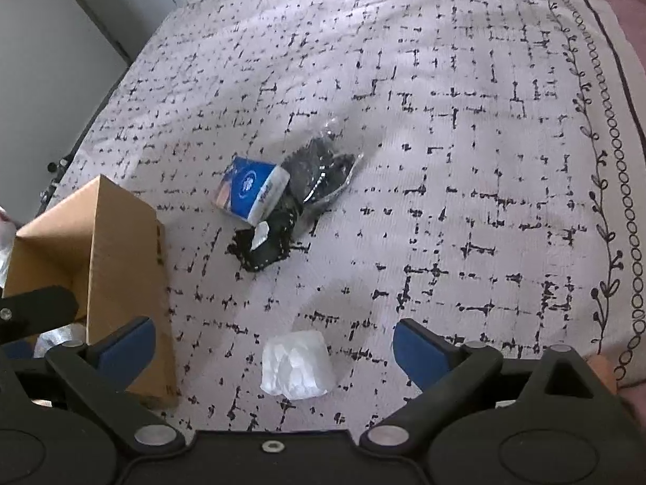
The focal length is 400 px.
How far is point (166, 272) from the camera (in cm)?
36.8
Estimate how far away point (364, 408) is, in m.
0.218
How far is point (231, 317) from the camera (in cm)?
30.3
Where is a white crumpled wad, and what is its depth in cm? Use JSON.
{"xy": [297, 364], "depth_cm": 22.7}
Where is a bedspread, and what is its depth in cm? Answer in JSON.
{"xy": [474, 115], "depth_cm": 29.2}
